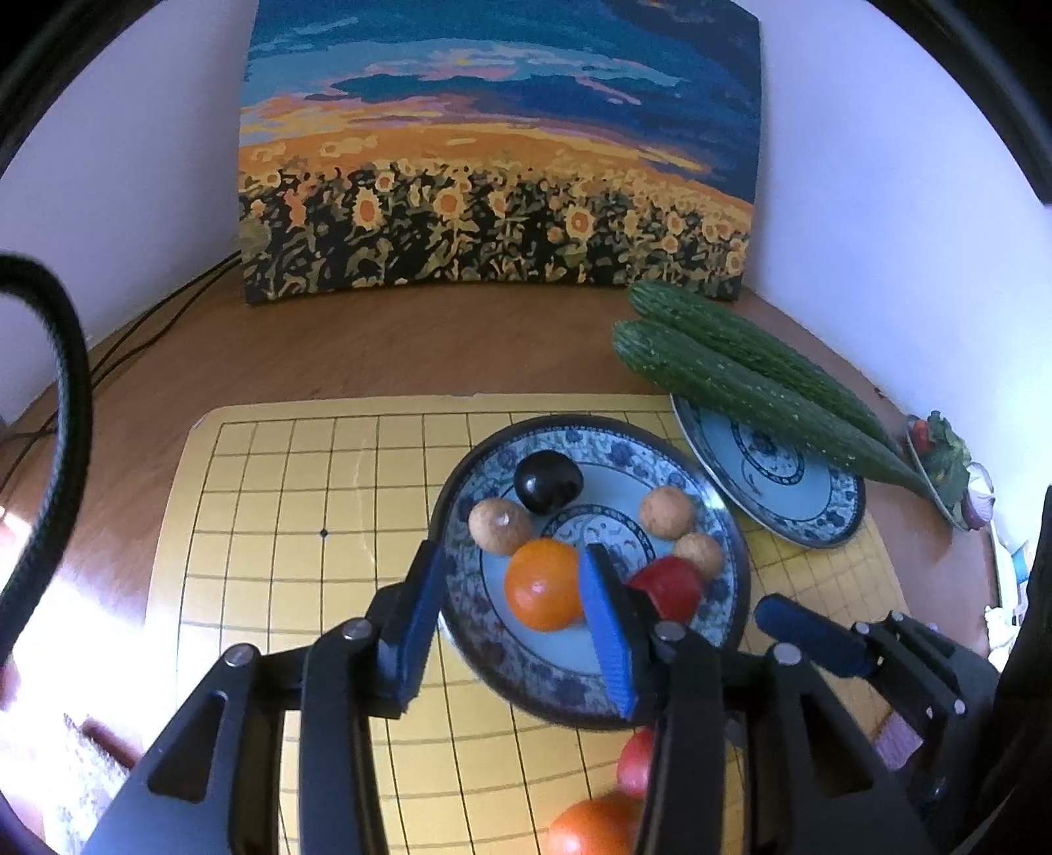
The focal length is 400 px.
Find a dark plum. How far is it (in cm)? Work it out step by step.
Location: (548, 482)
Endpoints: (528, 455), (565, 506)
Apparent size = √((565 - 528)² + (506 - 455)²) = 63 px
Real size ≈ 2.7 cm
Depth = focal length × real size / apparent size = 400 × 2.7 / 63 = 17.1 cm
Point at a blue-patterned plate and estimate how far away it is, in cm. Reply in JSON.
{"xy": [658, 454], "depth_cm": 20.4}
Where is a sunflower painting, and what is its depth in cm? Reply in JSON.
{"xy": [500, 152], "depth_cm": 25.0}
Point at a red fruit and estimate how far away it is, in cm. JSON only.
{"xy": [668, 587], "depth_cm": 13.7}
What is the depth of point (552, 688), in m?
0.130
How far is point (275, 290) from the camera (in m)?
0.258
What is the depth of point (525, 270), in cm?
31.3
